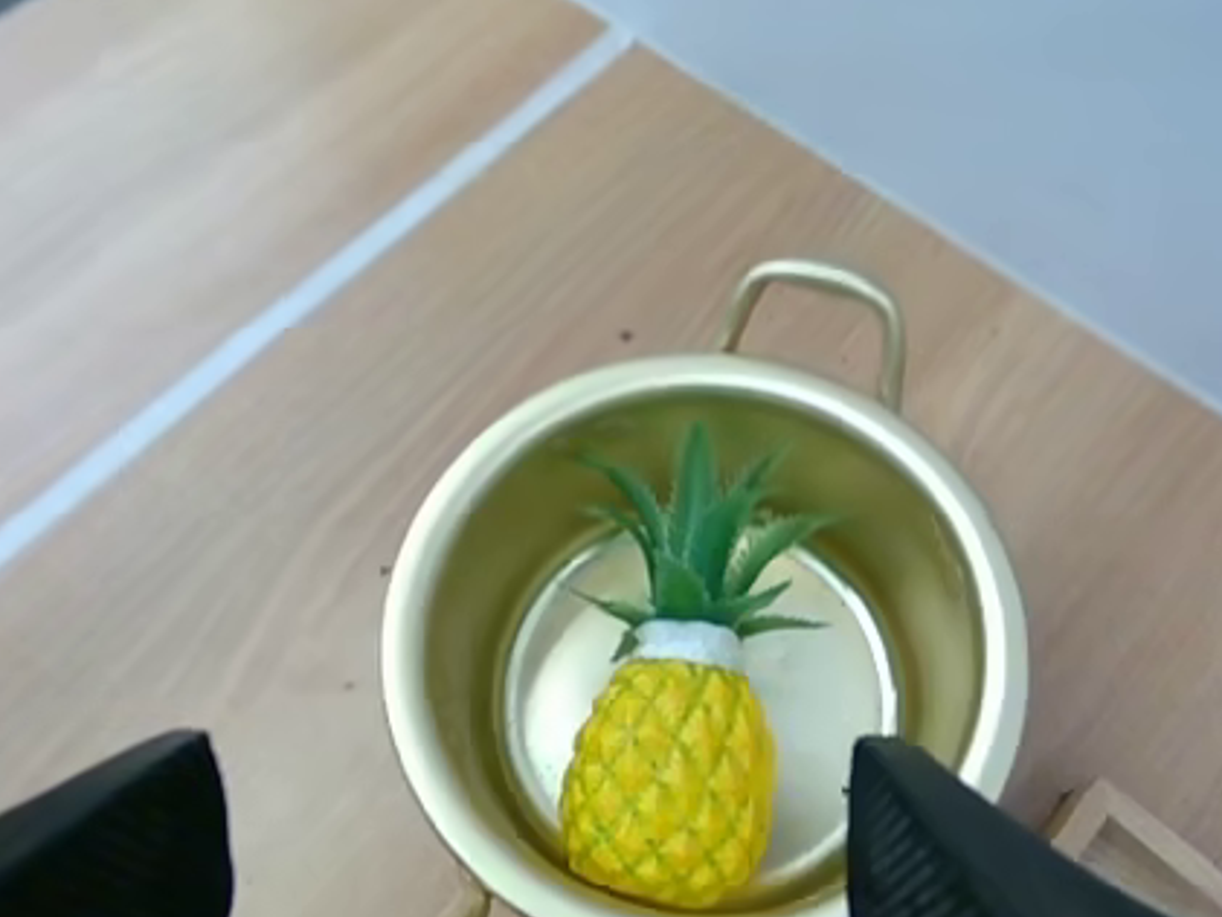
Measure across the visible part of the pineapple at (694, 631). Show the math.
Real size ~ 13.0 cm
Edges: (673, 903), (709, 440)
Apparent size = sqrt((709 - 673)**2 + (903 - 440)**2) = 464 px
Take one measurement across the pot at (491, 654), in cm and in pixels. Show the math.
Real size ~ 16.1 cm
Edges: (425, 808), (982, 508)
Apparent size = sqrt((982 - 425)**2 + (808 - 508)**2) = 633 px
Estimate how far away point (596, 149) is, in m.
0.458
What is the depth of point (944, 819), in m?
0.092
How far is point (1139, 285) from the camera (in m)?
0.384
